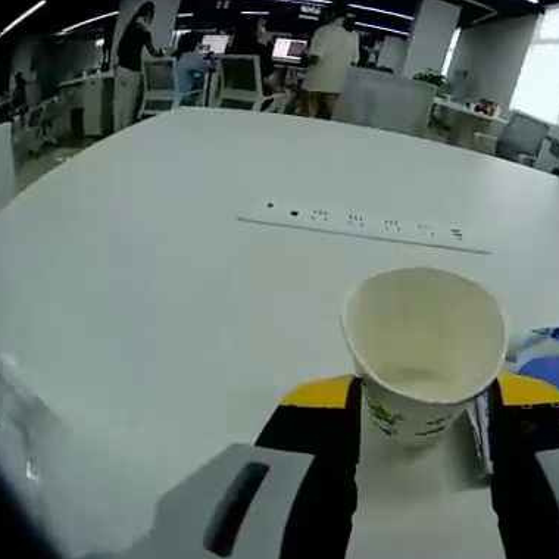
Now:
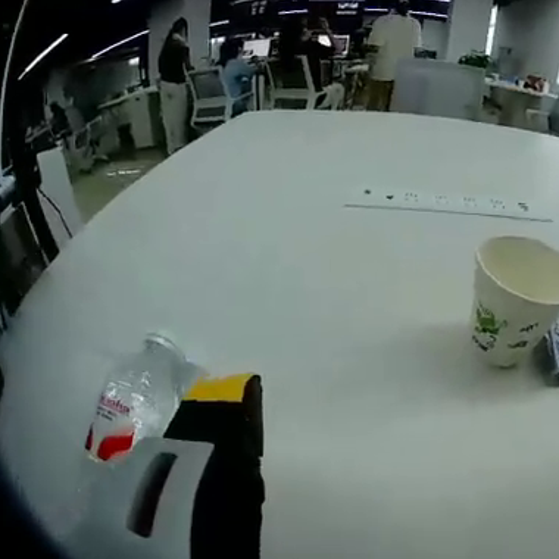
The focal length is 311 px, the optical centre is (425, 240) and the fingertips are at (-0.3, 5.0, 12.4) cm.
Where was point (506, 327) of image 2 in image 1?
[404, 420]
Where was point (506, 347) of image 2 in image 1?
[415, 435]
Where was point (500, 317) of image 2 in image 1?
[393, 410]
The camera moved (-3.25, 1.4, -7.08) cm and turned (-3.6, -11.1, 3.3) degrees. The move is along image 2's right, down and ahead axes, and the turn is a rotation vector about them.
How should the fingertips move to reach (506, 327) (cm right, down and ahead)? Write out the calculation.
In image 1: (404, 420)
Lens distortion: too large to triangulate
Estimated depth ≈ 18.5 cm
Right of the camera ≈ 5.1 cm
Down from the camera ≈ 5.4 cm
Offset = (right, down, depth) − fingertips = (5.1, 5.4, 18.5) − (-0.3, 5.0, 12.4) = (5.4, 0.4, 6.1) cm
Between the fingers? no
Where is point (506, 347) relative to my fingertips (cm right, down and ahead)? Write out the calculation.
In image 1: (415, 435)
Lens distortion: too large to triangulate
Estimated depth ≈ 19.7 cm
Right of the camera ≈ 5.5 cm
Down from the camera ≈ 7.3 cm
Offset = (right, down, depth) − fingertips = (5.5, 7.3, 19.7) − (-0.3, 5.0, 12.4) = (5.8, 2.3, 7.3) cm
Between the fingers? no
